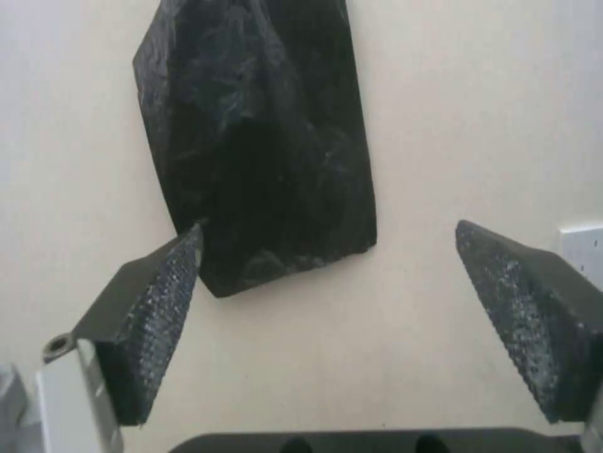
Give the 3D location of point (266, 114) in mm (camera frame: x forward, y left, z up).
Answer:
(394, 48, 109)

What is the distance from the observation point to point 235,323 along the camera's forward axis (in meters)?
0.55

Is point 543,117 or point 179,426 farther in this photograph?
point 179,426

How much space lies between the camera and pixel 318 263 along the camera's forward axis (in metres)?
0.48

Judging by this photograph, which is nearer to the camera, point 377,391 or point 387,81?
point 387,81

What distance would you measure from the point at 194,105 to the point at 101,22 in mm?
139

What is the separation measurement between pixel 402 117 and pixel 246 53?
0.21m

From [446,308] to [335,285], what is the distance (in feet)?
0.62

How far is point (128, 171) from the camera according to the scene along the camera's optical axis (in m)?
0.45

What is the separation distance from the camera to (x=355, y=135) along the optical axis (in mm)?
418

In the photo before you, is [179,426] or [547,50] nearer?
[547,50]

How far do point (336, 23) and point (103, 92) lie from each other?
32.0 cm

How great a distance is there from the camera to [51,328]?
570 mm

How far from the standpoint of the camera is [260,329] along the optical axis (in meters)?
0.55

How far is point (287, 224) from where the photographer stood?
1.477 feet

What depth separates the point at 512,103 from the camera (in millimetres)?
395

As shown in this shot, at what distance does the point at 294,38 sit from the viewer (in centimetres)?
36.8

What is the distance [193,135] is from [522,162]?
0.45m

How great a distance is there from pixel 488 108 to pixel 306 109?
241 millimetres

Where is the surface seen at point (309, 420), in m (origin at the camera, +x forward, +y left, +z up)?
(0.613, -0.014, -0.294)

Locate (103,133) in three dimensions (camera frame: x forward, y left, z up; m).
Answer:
(0.433, 0.286, 0.100)
